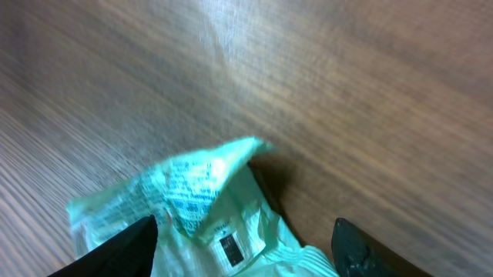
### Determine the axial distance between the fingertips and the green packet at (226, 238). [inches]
0.4 in more.

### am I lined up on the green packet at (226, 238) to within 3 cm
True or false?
True.

